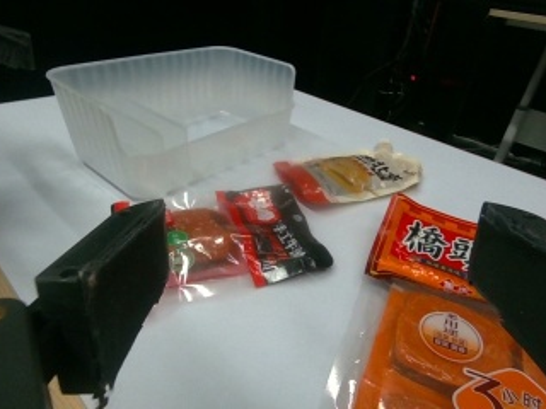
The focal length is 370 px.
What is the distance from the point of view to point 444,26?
1.893 m

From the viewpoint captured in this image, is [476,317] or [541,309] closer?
[541,309]

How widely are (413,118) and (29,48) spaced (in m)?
2.170

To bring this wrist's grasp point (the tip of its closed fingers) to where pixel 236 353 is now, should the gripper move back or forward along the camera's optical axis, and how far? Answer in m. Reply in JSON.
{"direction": "forward", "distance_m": 0.111}

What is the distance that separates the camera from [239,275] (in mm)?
270

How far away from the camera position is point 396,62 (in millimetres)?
1887

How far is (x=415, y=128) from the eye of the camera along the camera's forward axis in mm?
2181

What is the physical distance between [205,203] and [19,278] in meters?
0.153

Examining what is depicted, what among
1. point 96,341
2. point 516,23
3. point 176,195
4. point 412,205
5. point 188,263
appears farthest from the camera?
point 516,23

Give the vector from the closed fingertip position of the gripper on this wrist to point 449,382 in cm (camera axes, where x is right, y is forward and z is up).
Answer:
(8.2, 8.0, -8.8)

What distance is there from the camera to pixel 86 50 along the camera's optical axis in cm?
102.4

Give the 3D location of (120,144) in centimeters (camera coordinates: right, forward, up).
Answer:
(-12.5, 30.5, 5.0)

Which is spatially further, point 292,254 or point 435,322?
point 292,254

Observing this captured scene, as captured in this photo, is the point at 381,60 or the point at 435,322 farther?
the point at 381,60

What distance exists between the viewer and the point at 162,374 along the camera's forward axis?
20.9 cm

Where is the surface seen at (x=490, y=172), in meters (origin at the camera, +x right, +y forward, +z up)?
(0.266, 0.446, 0.039)

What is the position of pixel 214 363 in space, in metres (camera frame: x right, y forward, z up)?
(-0.034, 0.217, -0.093)

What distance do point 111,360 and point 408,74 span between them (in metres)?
2.228

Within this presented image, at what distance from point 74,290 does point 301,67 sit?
1677 mm

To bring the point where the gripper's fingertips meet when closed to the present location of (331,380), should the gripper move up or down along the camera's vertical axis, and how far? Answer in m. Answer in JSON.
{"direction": "down", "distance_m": 0.095}

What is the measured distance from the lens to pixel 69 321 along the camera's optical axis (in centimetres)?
6.1

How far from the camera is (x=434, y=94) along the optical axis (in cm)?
205.5

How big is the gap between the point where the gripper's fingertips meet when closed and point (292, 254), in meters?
0.173

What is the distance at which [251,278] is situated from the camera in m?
0.274

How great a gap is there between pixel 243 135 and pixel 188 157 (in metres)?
0.072

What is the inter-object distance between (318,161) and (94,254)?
349 mm

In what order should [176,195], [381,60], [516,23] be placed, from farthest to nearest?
[381,60] > [516,23] > [176,195]
